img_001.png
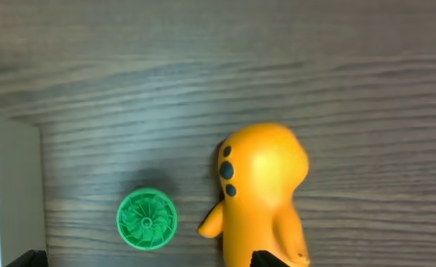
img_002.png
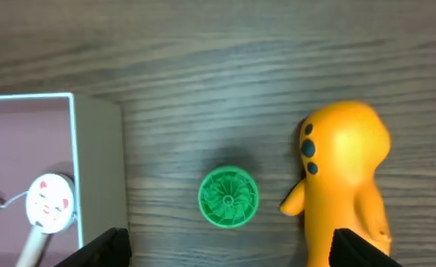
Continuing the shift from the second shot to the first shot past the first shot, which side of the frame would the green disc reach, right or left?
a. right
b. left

b

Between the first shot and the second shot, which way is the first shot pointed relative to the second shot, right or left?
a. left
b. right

b

